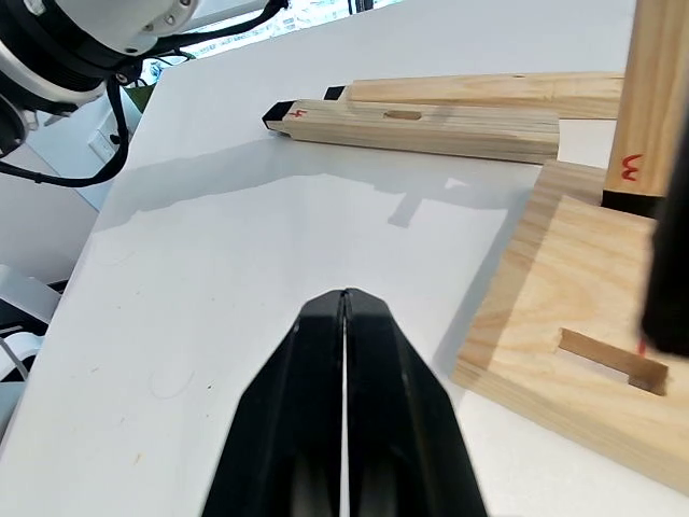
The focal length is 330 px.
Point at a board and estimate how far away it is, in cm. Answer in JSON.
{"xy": [498, 134], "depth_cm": 22.9}
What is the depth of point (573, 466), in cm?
13.2
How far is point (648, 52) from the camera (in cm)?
12.0
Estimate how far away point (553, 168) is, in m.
0.188
